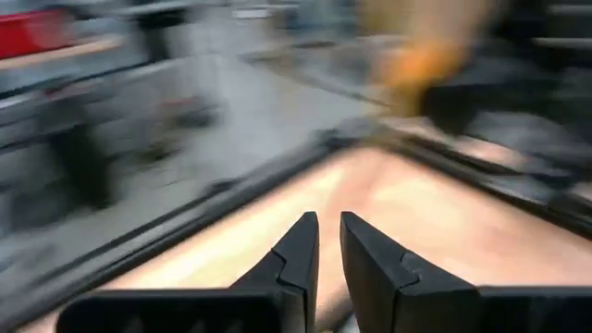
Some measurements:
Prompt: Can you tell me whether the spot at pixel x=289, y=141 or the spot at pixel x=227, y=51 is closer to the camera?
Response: Pretty sure it's the spot at pixel x=289, y=141.

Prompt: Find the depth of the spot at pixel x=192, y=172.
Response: Around 2.18 metres.

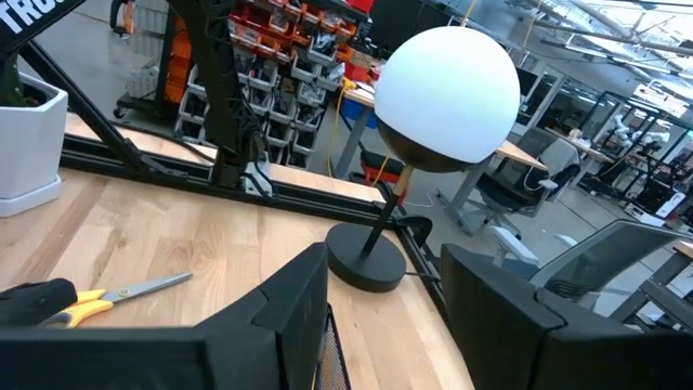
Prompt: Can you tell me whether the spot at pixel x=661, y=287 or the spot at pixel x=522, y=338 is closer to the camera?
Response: Pretty sure it's the spot at pixel x=522, y=338.

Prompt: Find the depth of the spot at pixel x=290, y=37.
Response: Around 2.00 metres.

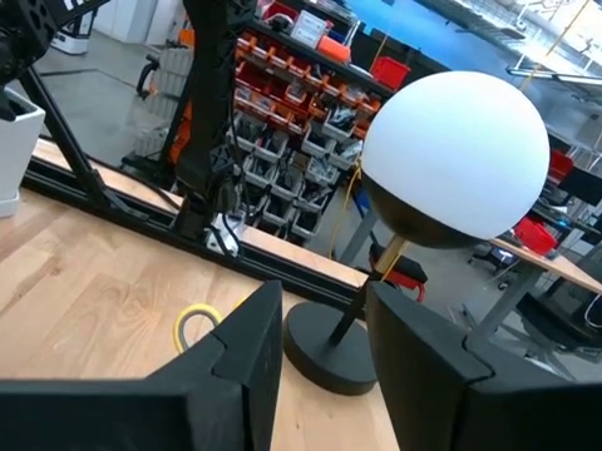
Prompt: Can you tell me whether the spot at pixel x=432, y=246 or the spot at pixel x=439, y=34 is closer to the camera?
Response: Pretty sure it's the spot at pixel x=432, y=246.

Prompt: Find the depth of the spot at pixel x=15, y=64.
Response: Around 0.28 metres.

